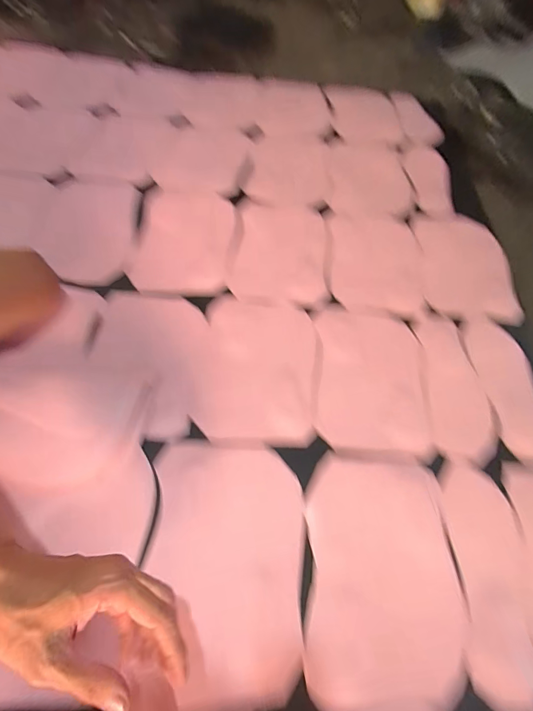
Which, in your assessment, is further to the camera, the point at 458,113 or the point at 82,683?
the point at 458,113

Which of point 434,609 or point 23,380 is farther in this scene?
point 23,380

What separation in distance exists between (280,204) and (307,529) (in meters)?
0.614

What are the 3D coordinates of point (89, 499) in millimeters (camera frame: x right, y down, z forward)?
(-211, 172, 422)

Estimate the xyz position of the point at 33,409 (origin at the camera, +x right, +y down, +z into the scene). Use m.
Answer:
(-0.301, 0.069, 0.455)

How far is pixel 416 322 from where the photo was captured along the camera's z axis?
631 millimetres

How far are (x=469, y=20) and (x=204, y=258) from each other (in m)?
1.428

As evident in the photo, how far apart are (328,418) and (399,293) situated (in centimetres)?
29.0

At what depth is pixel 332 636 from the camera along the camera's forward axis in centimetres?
38.4

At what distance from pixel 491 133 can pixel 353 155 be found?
34.6cm

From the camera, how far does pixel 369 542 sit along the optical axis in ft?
1.463

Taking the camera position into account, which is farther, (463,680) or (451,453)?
(451,453)

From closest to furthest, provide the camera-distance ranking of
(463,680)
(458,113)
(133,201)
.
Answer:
(463,680)
(133,201)
(458,113)

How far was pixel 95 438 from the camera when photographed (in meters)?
0.451

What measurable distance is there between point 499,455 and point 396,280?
0.339 meters

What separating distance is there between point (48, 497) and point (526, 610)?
1.892ft

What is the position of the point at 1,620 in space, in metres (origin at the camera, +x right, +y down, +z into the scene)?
(-0.181, 0.180, 0.240)

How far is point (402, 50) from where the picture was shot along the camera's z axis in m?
1.345

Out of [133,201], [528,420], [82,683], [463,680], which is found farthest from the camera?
[133,201]

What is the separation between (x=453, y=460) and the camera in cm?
50.4

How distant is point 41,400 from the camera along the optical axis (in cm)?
46.4

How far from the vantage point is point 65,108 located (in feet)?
2.968

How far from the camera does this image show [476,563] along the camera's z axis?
0.442 meters
